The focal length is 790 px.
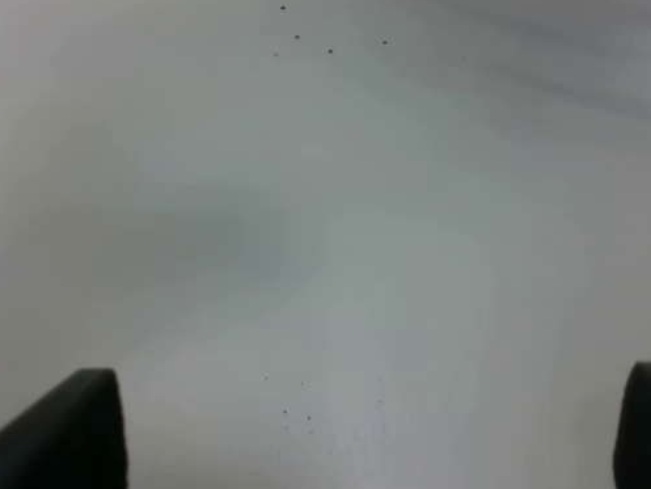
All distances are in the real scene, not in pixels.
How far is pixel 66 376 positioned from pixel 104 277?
5.3cm

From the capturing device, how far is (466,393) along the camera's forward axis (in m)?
0.349

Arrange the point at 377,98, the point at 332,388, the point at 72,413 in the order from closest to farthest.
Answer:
1. the point at 72,413
2. the point at 332,388
3. the point at 377,98

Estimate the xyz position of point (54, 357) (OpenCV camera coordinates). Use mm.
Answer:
(-121, 50, 363)

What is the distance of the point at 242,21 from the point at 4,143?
0.158 m

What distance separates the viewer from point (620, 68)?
470 millimetres

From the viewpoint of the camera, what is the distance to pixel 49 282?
38.6cm

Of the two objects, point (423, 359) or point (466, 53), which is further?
point (466, 53)

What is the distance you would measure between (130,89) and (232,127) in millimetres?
66

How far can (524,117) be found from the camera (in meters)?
0.448

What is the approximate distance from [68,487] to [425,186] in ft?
1.089

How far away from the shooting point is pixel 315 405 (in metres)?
0.347

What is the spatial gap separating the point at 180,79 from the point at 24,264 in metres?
0.142

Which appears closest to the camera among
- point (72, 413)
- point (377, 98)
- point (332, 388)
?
point (72, 413)

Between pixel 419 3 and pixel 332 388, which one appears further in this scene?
pixel 419 3

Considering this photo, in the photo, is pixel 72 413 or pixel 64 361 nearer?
pixel 72 413

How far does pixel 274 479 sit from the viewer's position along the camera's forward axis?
0.329 metres

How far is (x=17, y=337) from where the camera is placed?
1.211ft

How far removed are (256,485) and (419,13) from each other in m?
0.311

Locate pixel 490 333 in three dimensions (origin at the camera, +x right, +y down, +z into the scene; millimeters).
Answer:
(76, 41, 366)

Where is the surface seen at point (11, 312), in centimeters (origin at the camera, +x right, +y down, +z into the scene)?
(-14.6, 3.1, 37.7)

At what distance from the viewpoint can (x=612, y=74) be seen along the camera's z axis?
0.468 meters

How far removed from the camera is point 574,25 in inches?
19.42
